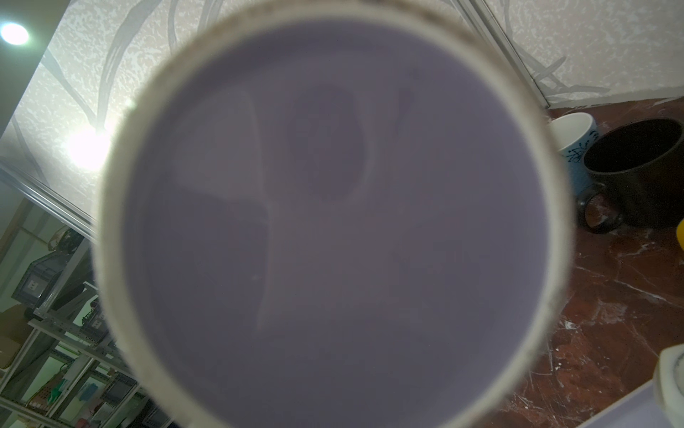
**Ranking the spot at pixel <76, 85> and the spot at pixel <516, 412> by distance from the camera, which comes out farther?**
The spot at pixel <76, 85>

**the depth at the spot at pixel <91, 162>?**
24.1 inches

**camera to the spot at pixel <615, 196> distance pls**
11.6 inches

**Q: distance between the spot at pixel <91, 162> and the spot at pixel <615, 196>?**
40.1 inches

